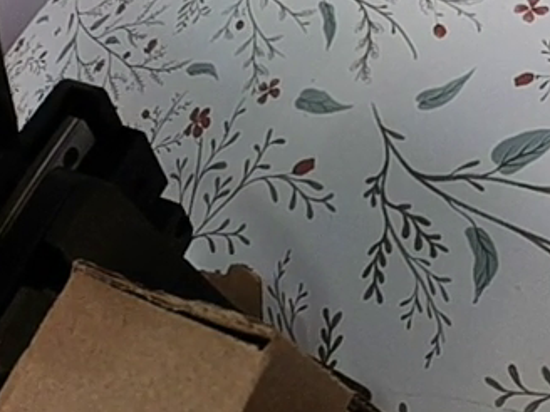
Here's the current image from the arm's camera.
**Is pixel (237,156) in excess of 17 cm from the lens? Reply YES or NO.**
YES.

